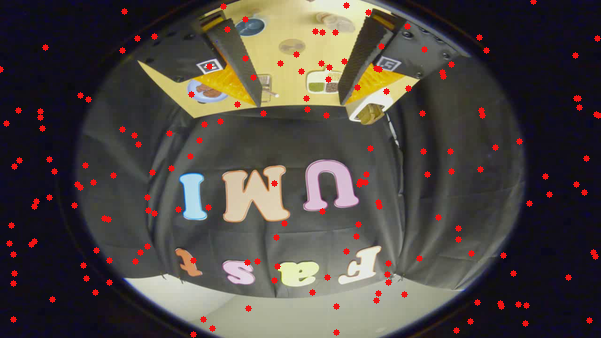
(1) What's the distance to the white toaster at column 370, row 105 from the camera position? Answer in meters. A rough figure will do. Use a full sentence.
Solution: The white toaster at column 370, row 105 lies at roughly 0.50 meters from the camera.
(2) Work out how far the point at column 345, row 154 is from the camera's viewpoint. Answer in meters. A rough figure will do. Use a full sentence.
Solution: As far as I can tell, the point at column 345, row 154 is 0.82 meters from the camera.
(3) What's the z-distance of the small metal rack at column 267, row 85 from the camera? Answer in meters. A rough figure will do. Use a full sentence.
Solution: In this image, the depth of the small metal rack at column 267, row 85 is roughly 0.50 meters.
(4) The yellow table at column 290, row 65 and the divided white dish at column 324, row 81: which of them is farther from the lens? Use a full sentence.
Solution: In this photo, of the yellow table at column 290, row 65 and the divided white dish at column 324, row 81, the more distant one is the divided white dish.
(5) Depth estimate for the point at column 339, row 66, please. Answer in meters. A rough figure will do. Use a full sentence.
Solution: The estimated depth of the point at column 339, row 66 from the camera is 0.45 meters.
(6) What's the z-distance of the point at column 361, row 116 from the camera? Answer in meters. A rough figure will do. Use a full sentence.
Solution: As far as I can tell, the point at column 361, row 116 is 0.56 meters from the camera.
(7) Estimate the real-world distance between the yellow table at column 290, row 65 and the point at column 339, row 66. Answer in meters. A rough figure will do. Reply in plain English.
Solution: Straight-line distance, the yellow table at column 290, row 65 to the point at column 339, row 66: 0.18 meters.
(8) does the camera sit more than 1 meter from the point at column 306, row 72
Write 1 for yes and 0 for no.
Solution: 0
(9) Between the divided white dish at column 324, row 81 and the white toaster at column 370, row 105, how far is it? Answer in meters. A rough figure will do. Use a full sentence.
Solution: As the crow flies, the white toaster at column 370, row 105 to the divided white dish at column 324, row 81 is 0.21 meters.
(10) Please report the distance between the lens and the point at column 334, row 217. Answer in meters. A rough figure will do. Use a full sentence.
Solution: In camera coordinates, the point at column 334, row 217 has a depth of 0.73 meters.
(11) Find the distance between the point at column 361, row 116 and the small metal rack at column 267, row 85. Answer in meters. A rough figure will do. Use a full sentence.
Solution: The segment joining the point at column 361, row 116 and the small metal rack at column 267, row 85 has a length of 0.40 meters.
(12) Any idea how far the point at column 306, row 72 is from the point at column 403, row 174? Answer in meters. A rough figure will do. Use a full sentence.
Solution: The distance separating the point at column 306, row 72 and the point at column 403, row 174 is roughly 0.83 meters.
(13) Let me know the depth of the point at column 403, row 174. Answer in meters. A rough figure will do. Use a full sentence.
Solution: In this image, the depth of the point at column 403, row 174 is roughly 0.78 meters.
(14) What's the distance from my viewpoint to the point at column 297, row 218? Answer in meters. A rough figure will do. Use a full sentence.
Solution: The point at column 297, row 218 sits 0.71 meters from the camera.
